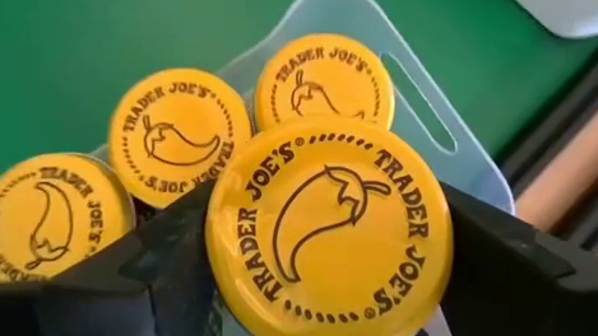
Question: To increase the distance from the yellow-lidded jar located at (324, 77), which vertical direction in the image should the gripper take?
A) down
B) up
Answer: A)

Question: With respect to the yellow-lidded jar located at (324, 77), what is the relative position of the yellow lid located at (179, 125) along the camera's left/right, up/down and forward/back axes?
A) left 4.9 centimeters; down 1.7 centimeters; back 0.4 centimeters
B) right 4.9 centimeters; down 1.7 centimeters; back 0.4 centimeters
Answer: A)

